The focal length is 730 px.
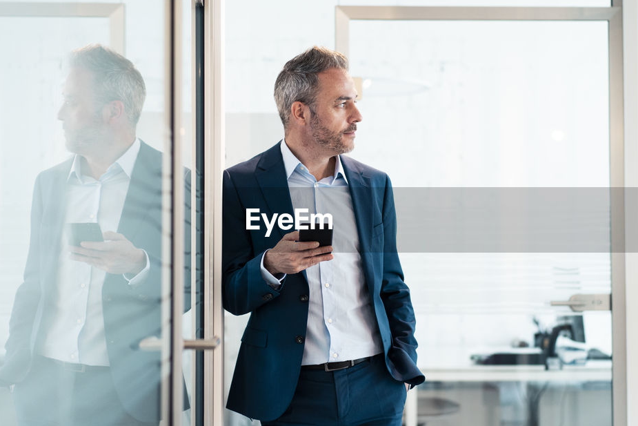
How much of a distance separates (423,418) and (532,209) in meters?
0.88

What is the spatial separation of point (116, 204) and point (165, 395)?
0.50 meters

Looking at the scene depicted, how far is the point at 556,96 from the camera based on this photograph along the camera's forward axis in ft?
9.04

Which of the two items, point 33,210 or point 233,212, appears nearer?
point 33,210

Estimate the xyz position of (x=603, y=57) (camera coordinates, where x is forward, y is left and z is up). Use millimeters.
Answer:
(2764, -1092, 597)

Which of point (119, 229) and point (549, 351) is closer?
point (119, 229)

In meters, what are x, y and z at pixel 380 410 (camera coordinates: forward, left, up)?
(2.03, -0.17, -0.55)

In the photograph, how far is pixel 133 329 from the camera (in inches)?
51.0

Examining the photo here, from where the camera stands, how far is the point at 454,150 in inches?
108

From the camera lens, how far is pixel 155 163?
1408mm

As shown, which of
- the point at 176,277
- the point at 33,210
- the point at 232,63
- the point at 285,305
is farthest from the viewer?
the point at 232,63

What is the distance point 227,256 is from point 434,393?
3.53ft

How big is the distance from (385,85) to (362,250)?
0.86 meters

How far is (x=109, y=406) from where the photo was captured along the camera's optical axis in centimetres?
119

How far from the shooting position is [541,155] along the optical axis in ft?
9.01

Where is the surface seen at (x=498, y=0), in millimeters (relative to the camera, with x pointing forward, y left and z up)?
(2753, -681, 807)

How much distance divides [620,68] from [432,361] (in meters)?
1.33

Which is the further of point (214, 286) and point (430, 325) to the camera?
point (430, 325)

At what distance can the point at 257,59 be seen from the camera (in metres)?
2.67

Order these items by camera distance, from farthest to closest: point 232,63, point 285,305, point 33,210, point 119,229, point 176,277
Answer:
point 232,63 → point 285,305 → point 176,277 → point 119,229 → point 33,210

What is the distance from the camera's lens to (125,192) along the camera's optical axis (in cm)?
121

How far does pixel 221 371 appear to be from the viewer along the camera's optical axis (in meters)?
2.19

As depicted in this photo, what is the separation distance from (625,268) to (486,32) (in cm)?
104
